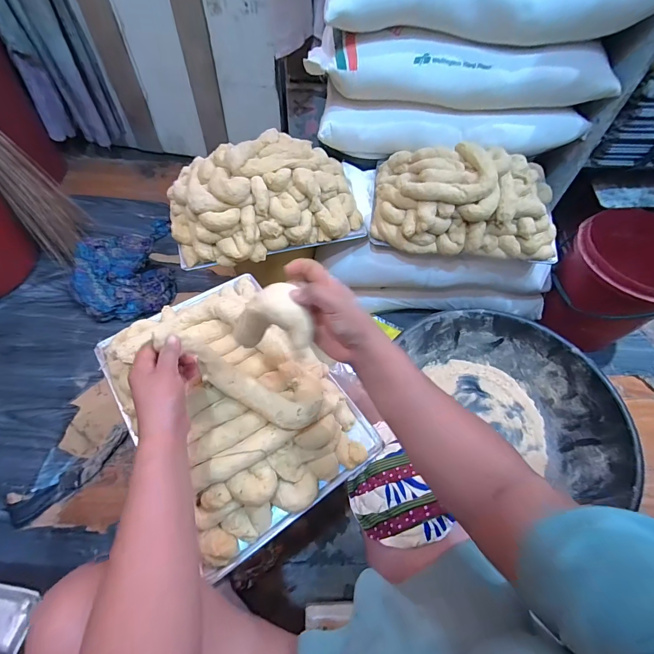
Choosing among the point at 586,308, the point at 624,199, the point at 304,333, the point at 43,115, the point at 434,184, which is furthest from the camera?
the point at 43,115

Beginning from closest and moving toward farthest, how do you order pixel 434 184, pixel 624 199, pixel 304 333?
1. pixel 304 333
2. pixel 434 184
3. pixel 624 199

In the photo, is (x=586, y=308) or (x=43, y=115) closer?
(x=586, y=308)

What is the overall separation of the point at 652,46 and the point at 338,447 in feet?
3.540

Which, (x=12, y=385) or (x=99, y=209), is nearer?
(x=12, y=385)

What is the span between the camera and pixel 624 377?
3.146 ft

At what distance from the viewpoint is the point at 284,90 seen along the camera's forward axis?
3.882ft

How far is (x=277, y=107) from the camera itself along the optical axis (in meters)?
1.224

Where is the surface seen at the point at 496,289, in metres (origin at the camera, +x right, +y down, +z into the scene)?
(0.475, -0.106, 0.947)

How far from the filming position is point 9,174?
0.935 metres

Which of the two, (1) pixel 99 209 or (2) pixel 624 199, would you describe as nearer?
(2) pixel 624 199

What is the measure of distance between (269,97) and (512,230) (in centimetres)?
96.3

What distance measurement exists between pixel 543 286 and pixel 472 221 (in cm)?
36.4

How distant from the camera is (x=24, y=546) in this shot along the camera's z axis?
0.717 m

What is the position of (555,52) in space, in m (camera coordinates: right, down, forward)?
(0.536, -0.643, 0.793)

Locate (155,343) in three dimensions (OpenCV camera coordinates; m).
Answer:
(-0.213, 0.021, 0.422)

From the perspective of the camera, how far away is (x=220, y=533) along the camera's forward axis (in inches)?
18.46

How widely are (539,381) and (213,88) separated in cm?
141.4

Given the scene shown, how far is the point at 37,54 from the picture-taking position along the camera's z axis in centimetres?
107.3

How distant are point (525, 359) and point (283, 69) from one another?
1.191 m

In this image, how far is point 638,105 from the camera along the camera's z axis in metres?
0.804

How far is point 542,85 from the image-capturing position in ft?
2.768

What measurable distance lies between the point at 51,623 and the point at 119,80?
1544 millimetres
